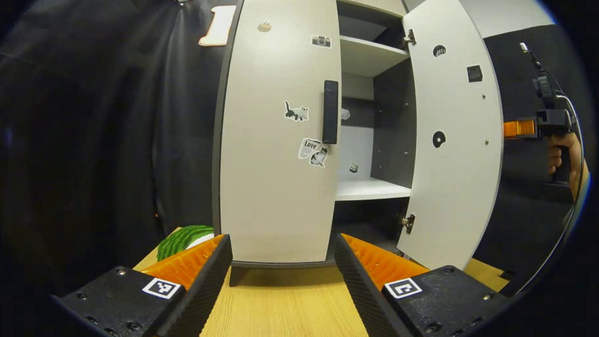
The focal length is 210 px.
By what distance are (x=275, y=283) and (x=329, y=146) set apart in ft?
1.580

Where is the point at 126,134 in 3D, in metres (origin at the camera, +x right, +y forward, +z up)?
(-0.603, 0.535, 0.115)

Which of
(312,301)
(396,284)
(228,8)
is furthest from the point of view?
(228,8)

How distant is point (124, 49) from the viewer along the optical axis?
0.380 m

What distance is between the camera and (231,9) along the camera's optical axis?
2.111ft

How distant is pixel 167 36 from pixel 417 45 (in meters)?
0.996

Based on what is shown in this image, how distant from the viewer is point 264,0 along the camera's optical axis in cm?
35.0

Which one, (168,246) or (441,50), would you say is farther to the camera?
(168,246)

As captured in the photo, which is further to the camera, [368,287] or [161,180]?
[161,180]

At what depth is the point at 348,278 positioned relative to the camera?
0.374 ft

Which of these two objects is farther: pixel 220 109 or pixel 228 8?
pixel 228 8

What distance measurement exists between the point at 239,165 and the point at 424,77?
0.513 metres

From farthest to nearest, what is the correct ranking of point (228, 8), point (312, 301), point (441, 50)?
point (228, 8) > point (312, 301) > point (441, 50)

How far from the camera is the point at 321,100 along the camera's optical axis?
1.353 ft

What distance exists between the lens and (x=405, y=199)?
1.797 ft

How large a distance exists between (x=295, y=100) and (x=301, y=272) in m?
0.584

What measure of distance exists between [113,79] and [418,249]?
1.039 metres

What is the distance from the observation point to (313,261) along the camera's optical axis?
0.485m

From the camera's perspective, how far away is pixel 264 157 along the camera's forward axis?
0.415 meters

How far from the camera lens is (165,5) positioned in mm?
480

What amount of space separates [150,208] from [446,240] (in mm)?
1023

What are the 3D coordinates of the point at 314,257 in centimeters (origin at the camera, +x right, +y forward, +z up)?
(4.0, 48.2, -25.6)

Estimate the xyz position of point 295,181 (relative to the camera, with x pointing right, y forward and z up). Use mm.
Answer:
(-9, 434, -31)
